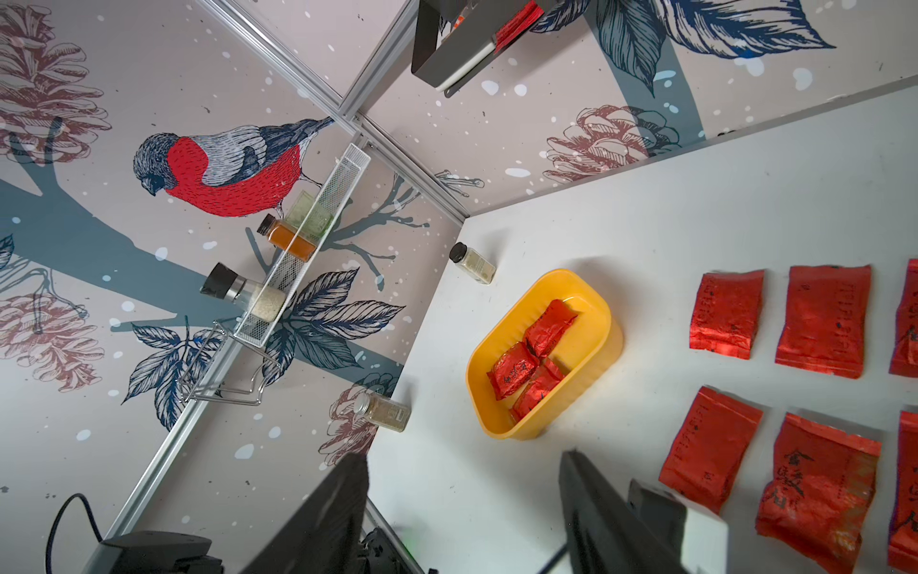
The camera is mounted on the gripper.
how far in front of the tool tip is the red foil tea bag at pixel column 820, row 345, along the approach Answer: The fingertips would draw level with the red foil tea bag at pixel column 820, row 345 after a forward move of 7.3 inches.
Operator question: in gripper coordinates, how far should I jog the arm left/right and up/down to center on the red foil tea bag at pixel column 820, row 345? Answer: To line the gripper up with the red foil tea bag at pixel column 820, row 345 in its own frame, it should move 13.2 inches right and 3.7 inches down.
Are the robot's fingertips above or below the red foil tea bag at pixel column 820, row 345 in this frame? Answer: In the frame, the robot's fingertips are below the red foil tea bag at pixel column 820, row 345.
